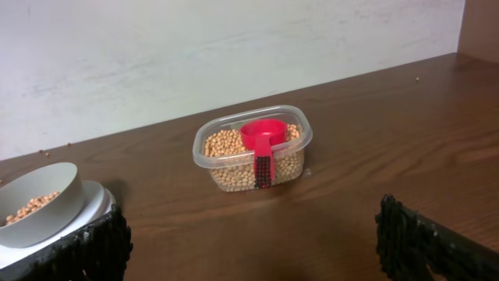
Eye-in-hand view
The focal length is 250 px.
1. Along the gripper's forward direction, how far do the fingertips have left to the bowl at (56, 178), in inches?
Roughly 9.1 inches.
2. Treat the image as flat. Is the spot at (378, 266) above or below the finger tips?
The spot at (378, 266) appears below the finger tips in the image.
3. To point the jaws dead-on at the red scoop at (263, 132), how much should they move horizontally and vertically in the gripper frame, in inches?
The gripper should go 0.8 inches to the right and 2.6 inches down.
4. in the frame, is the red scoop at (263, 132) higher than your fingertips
Yes.
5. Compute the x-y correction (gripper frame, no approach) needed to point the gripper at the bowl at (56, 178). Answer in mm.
The alignment correction needed for the bowl at (56, 178) in the gripper's own frame is 277 millimetres to the left and 130 millimetres down.
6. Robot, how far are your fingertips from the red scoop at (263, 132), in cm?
About 25.9 centimetres straight-line.
